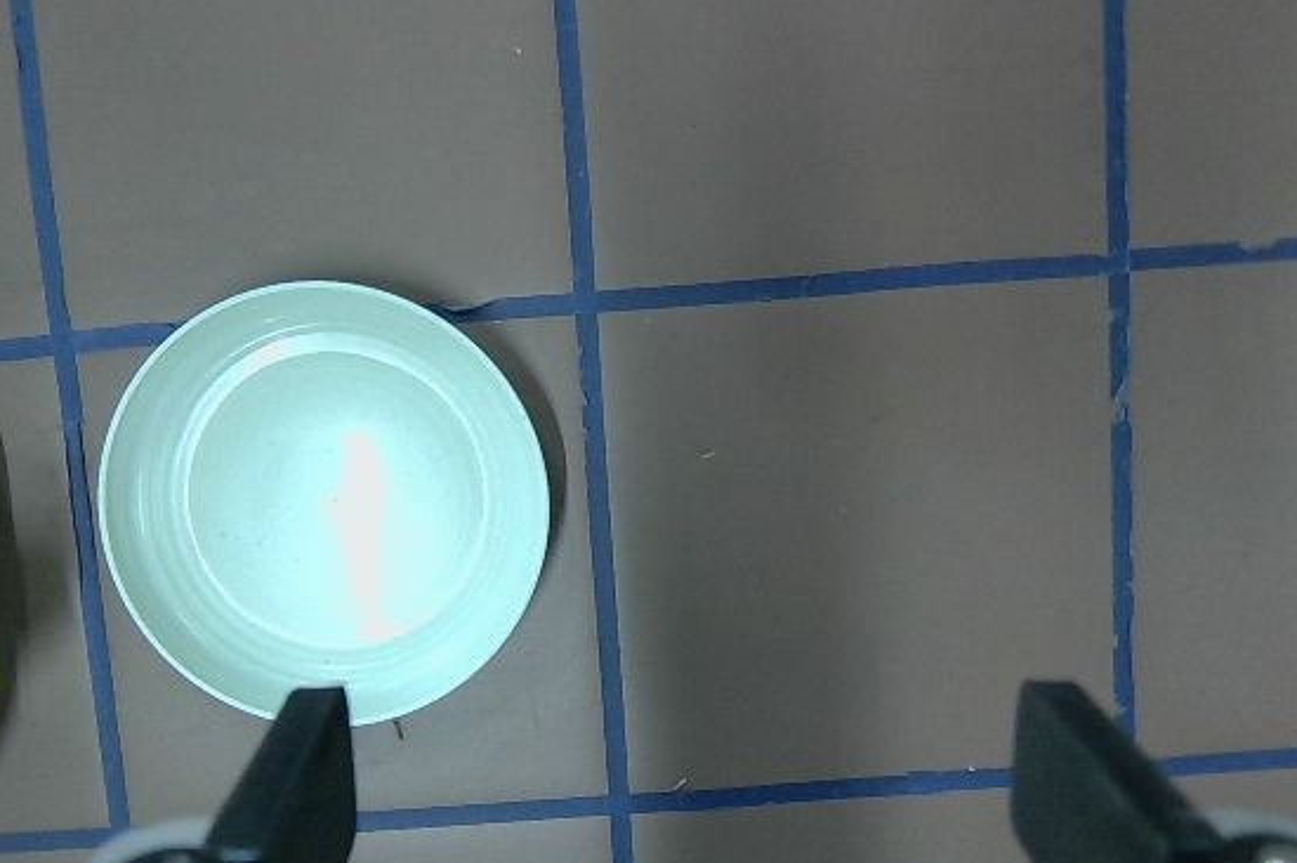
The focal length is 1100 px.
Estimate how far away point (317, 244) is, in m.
0.494
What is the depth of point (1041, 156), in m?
0.486
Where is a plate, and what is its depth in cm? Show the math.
Position in the image: (328, 505)
Edge pixels: (101, 484), (548, 517)
Size in pixels = √((548 - 101)² + (517 - 484)²) = 448 px
Physical size ≈ 19.6 cm
Depth = focal length · physical size / size in pixels = 1100 · 19.6 / 448 = 48.1 cm
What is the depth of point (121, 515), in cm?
48.8
